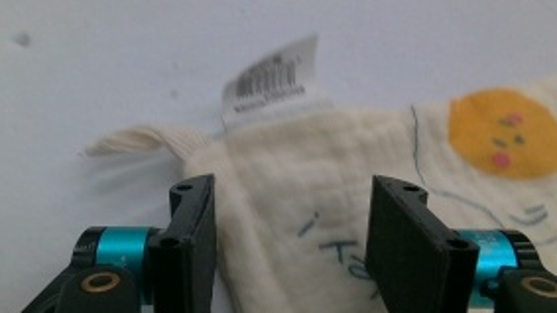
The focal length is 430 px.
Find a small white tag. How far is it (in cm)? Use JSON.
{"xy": [274, 91], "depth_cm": 12.8}
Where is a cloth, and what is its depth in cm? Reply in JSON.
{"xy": [538, 158], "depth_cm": 13.1}
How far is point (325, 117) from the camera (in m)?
0.121
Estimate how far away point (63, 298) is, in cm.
6.4
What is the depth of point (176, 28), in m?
0.154
